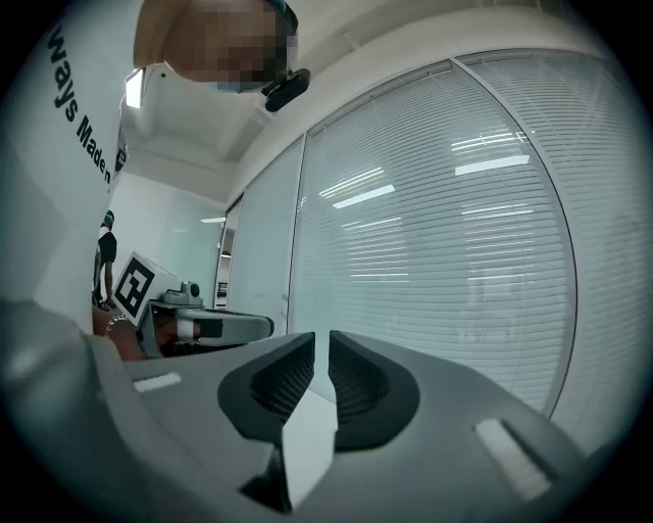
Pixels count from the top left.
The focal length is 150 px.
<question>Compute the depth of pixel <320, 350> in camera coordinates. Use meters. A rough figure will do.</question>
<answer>Approximately 0.64 m.</answer>
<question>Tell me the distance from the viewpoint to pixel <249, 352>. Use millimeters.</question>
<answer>It's roughly 69 mm from the lens.</answer>
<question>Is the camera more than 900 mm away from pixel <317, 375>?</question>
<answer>No</answer>
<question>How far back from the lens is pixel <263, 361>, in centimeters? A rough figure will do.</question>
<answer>Looks like 6 cm.</answer>
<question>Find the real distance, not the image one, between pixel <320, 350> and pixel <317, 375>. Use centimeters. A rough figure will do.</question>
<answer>Just about 11 cm.</answer>
